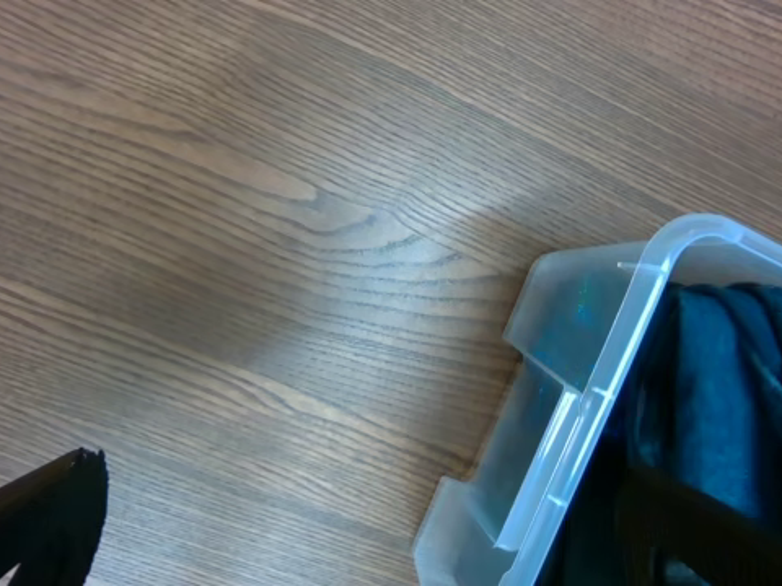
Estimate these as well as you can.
[INFO] gripper advance needed to reach the container located at (699, 241): 0.14 metres.
[INFO] gap fingertips the blue-green cloth located at (750, 409): 0.23 metres.
[INFO] sideways offset of the container located at (699, 241) from fingertips: Right by 0.15 metres.
